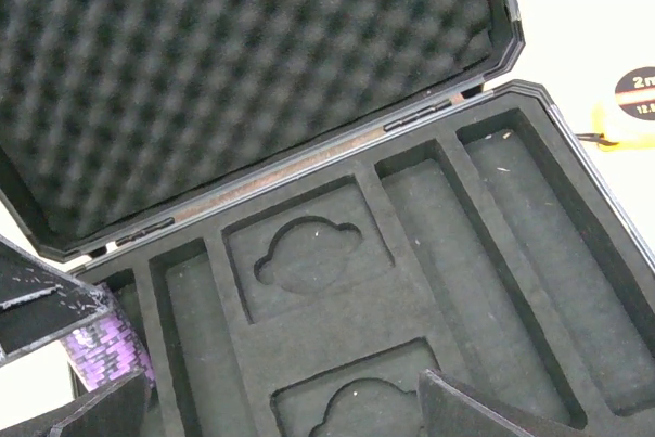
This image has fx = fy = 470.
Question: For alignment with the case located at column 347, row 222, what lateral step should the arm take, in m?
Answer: 0.040m to the right.

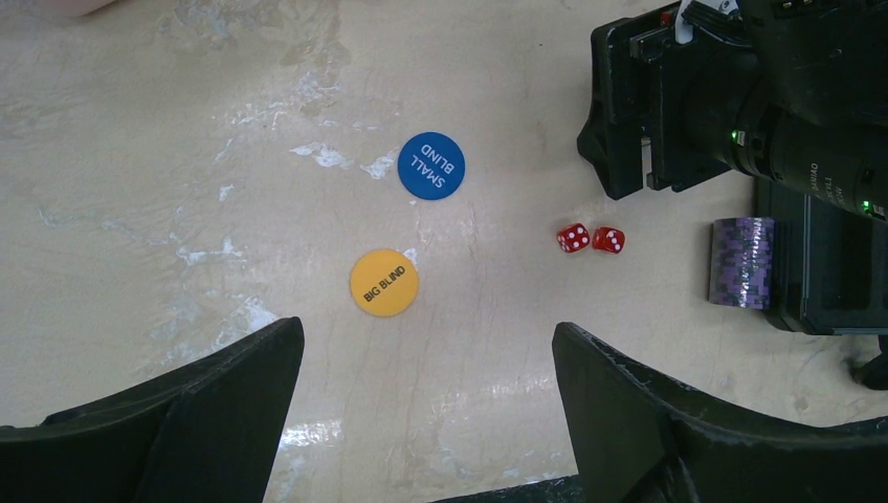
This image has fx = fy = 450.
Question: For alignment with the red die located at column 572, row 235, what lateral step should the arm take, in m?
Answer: 0.097m to the right.

